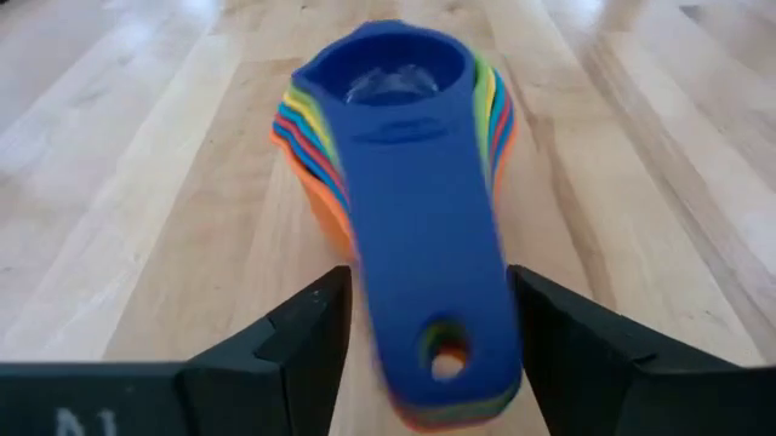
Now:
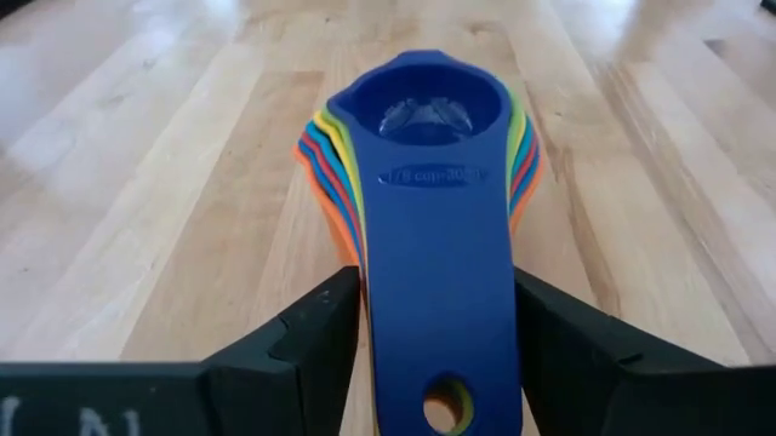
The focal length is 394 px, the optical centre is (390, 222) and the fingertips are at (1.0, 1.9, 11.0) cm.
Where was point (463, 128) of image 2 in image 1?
[431, 93]
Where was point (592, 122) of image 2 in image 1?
[571, 92]
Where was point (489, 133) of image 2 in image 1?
[454, 90]
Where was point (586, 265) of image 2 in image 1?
[571, 231]
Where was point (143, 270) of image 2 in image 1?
[127, 262]
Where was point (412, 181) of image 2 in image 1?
[384, 135]
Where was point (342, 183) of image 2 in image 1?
[320, 153]
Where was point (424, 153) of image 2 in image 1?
[392, 112]
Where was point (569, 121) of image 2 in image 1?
[548, 92]
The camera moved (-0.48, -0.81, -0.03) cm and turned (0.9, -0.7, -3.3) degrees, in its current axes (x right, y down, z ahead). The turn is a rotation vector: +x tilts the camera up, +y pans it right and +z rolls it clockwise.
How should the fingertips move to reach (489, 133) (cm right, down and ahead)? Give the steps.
In image 1: (454, 90)
Lens distortion: small
Corrected for the turn = (454, 90) rotated by (-0.9, 0.7, 3.3) degrees = (466, 101)
Shift in y = 101 - 133 = -32 px
Pixels from centre = 101 - 222 = -121 px
Depth = (focal length * move down - pixels from centre * move ahead) / shift = (394 * (-0.81) - (-121) * (-0.03)) / (-32) = (-319.14 - 3.63) / (-32) = -322.77 / (-32) = 10.1 cm
Right of the camera = (x - centre x) * depth / focal length = (489 - 390) * 10.1 / 394 = 2.5 cm
Down from the camera = (y - centre y) * depth / focal length = (133 - 222) * 10.1 / 394 = -2.3 cm
From the fingertips = (right, down, depth) - fingertips = (2.5, -2.3, 10.1) - (1.0, 1.9, 11.0) = (1.5, -4.2, -0.9) cm
Would closing now pinch that exact spot? no
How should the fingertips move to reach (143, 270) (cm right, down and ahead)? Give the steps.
In image 1: (127, 262)
Lens distortion: small
Corrected for the turn = (127, 262) rotated by (-0.9, 0.7, 3.3) degrees = (132, 253)
Shift in y = 253 - 270 = -17 px
Pixels from centre = 253 - 222 = 31 px
Depth = (focal length * move down - pixels from centre * move ahead) / shift = (394 * (-0.81) - 31 * (-0.03)) / (-17) = (-319.14 - (-0.93)) / (-17) = -318.21 / (-17) = 18.7 cm
Right of the camera ≈ -11.9 cm
Down from the camera ≈ 2.3 cm
From the fingertips = (right, down, depth) - fingertips = (-11.9, 2.3, 18.7) - (1.0, 1.9, 11.0) = (-12.9, 0.4, 7.7) cm
Would closing now pinch that exact spot? no
